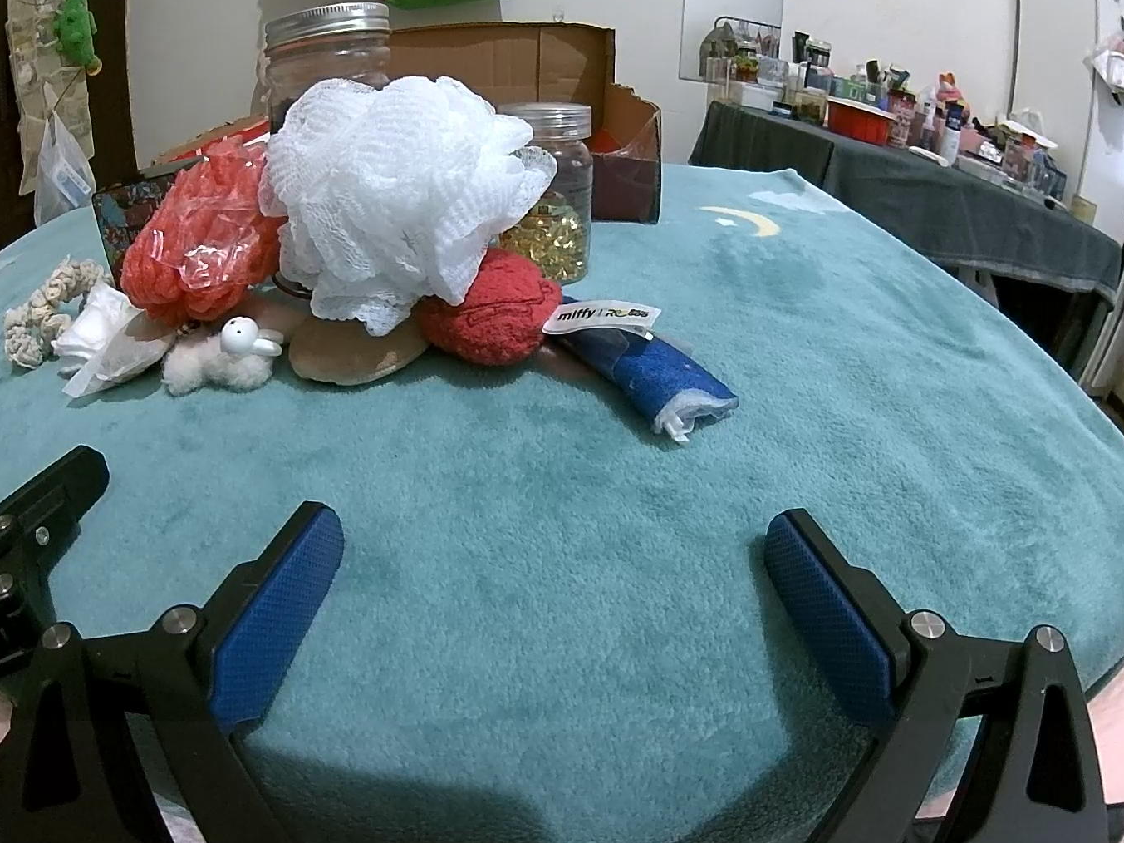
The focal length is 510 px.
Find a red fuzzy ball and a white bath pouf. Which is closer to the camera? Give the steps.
Red fuzzy ball: pixel (490, 321), depth ~ 15.1 cm
White bath pouf: pixel (389, 215), depth ~ 12.5 cm
Compare the depths: 12.5 < 15.1
Closer to the camera: white bath pouf
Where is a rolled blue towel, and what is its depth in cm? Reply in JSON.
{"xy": [652, 377], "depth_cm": 13.9}
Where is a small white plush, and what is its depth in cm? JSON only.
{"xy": [223, 359], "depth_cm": 14.7}
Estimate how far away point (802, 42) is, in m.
1.11
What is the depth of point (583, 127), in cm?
19.7
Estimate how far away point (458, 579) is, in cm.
9.9
